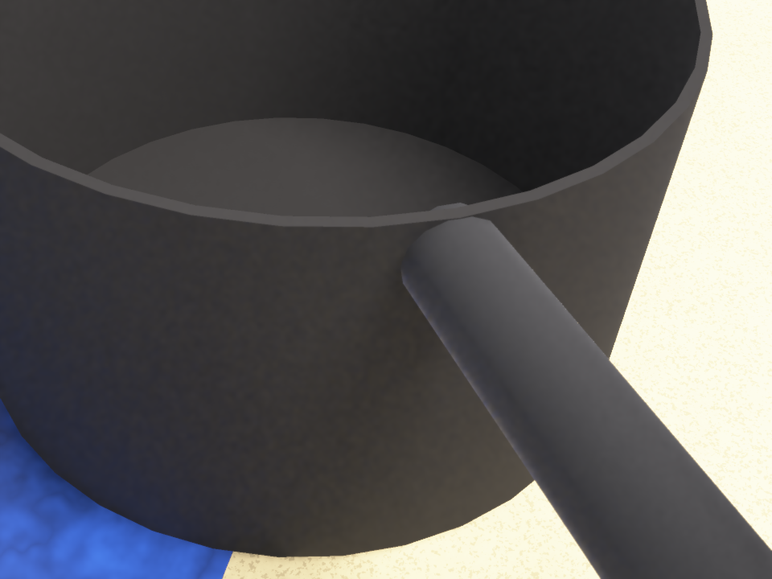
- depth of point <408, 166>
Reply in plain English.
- Roughly 41.7 cm from the viewpoint.
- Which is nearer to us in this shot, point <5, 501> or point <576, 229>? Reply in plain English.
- Point <576, 229>, by the look of it.
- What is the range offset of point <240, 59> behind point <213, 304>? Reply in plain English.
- My estimate is 17.8 cm.
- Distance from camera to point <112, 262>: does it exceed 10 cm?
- yep
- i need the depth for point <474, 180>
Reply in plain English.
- Close to 41.4 cm.
